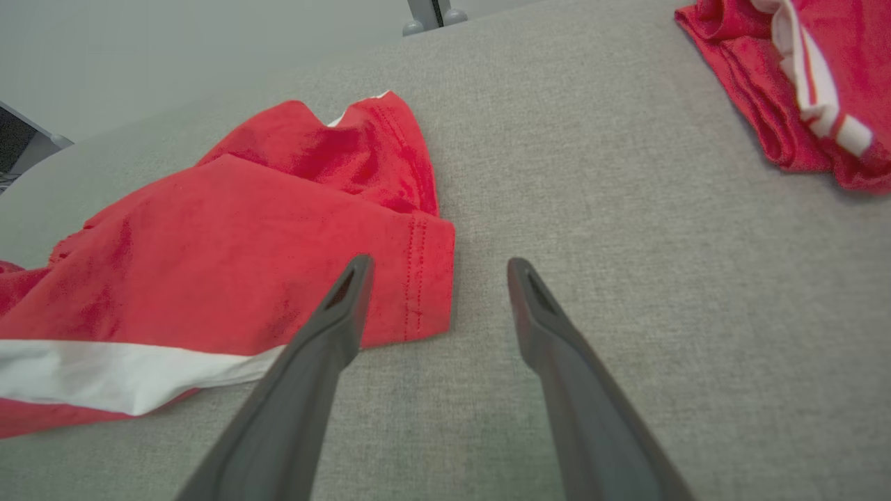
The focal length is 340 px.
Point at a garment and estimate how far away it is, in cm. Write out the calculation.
Position in the image: (165, 305)
Opposite edges: (183, 170), (240, 381)
Span in pixels = √((240 - 183)² + (381 - 170)²) = 219 px
True span ≈ 10.9 cm
Distance = focal length · true span / span in pixels = 340 · 10.9 / 219 = 16.9 cm
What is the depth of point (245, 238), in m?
0.153
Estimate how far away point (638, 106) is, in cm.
18.4
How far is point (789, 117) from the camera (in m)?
0.143
